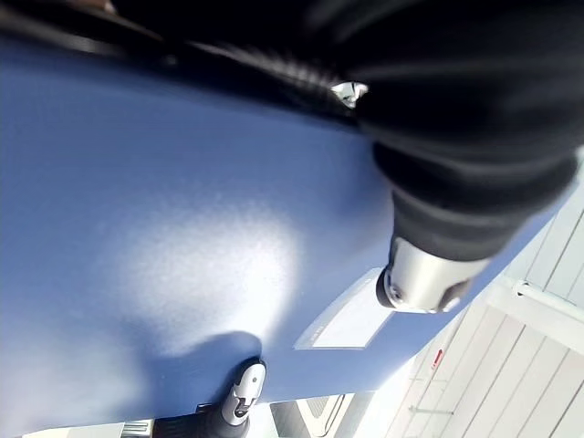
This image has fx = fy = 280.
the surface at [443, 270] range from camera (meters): 0.085
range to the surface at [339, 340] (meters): 0.187
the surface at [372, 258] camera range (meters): 0.134
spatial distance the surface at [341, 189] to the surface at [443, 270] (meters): 0.042
